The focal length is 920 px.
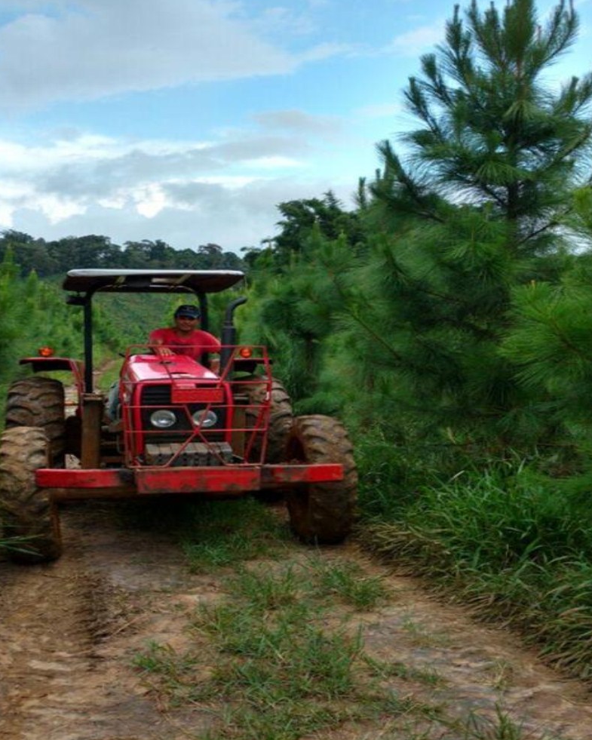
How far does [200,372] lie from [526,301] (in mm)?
2762

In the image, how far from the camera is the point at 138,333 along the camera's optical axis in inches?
1748

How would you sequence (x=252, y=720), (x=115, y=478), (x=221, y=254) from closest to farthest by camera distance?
(x=252, y=720) < (x=115, y=478) < (x=221, y=254)

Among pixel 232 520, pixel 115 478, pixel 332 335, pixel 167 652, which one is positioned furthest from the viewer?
pixel 332 335

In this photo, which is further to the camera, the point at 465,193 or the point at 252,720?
the point at 465,193

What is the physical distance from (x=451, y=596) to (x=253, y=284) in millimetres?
9213

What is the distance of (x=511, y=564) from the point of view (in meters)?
4.78

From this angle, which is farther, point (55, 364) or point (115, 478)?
point (55, 364)

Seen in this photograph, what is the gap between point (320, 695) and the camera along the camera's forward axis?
11.0 feet

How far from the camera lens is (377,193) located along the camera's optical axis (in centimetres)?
678

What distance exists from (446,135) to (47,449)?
3.51m

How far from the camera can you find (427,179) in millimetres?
6625

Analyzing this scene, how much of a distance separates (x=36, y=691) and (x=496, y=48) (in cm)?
533

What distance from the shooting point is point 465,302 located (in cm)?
625

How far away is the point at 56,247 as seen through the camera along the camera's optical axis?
57.4 m

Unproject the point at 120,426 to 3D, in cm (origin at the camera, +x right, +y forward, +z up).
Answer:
(-112, 591, -36)

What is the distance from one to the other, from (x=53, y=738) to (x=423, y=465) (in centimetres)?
391

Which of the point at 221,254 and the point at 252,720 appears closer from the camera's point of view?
the point at 252,720

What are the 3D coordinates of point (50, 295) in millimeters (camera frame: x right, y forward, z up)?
(-6868, 25912, 2086)

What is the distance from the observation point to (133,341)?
122 feet

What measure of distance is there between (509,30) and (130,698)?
5249 mm

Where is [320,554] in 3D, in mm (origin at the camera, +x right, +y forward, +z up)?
(151, 5593, -1117)

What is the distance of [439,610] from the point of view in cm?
452
